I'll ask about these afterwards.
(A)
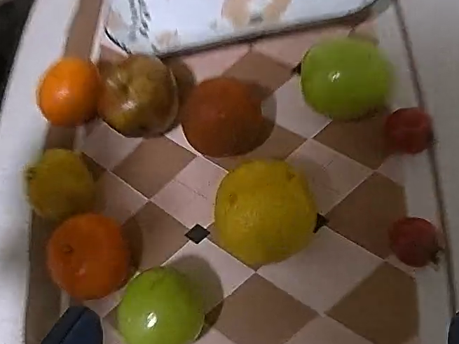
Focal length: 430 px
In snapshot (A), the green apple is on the right.
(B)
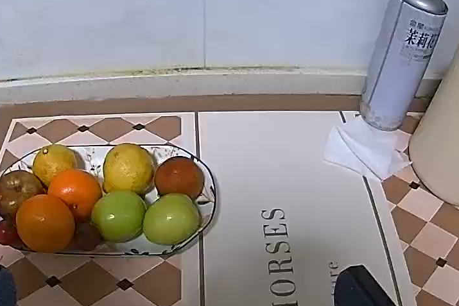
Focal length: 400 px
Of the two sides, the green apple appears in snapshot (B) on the left.
